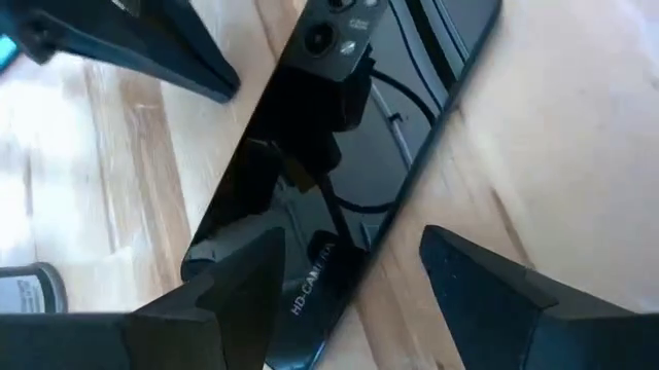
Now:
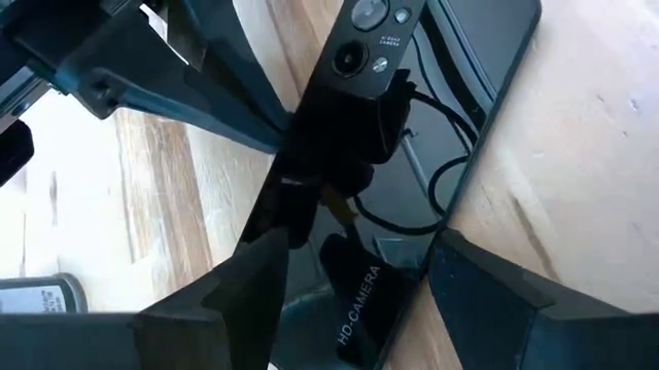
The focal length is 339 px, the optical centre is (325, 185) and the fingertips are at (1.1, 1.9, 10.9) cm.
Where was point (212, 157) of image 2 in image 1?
[193, 145]
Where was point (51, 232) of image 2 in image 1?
[26, 219]
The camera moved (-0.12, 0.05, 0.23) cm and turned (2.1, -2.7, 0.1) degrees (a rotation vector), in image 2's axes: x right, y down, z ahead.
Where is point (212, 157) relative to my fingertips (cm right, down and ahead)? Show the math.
In image 1: (193, 145)
Lens distortion: small
With the camera's turn undone = (193, 145) rotated by (-2.1, 2.7, -0.1) degrees = (211, 158)
Parallax in x = 211 - 212 = -1 px, too small to triangulate
Depth ~ 18.1 cm
Right of the camera = (x - centre x) * depth / focal length = (212 - 325) * 18.1 / 339 = -6.0 cm
Down from the camera = (y - centre y) * depth / focal length = (157 - 185) * 18.1 / 339 = -1.5 cm
From the fingertips = (right, down, depth) - fingertips = (-6.0, -1.5, 18.1) - (1.1, 1.9, 10.9) = (-7.1, -3.4, 7.2) cm
Between the fingers? no
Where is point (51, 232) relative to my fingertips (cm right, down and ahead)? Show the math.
In image 1: (26, 219)
Lens distortion: small
With the camera's turn undone = (26, 219) rotated by (-2.1, 2.7, -0.1) degrees = (52, 231)
Parallax in x = 52 - 51 = 1 px, too small to triangulate
Depth ~ 25.7 cm
Right of the camera ~ -21.0 cm
Down from the camera ~ 3.7 cm
From the fingertips = (right, down, depth) - fingertips = (-21.0, 3.7, 25.7) - (1.1, 1.9, 10.9) = (-22.1, 1.8, 14.8) cm
Between the fingers? no
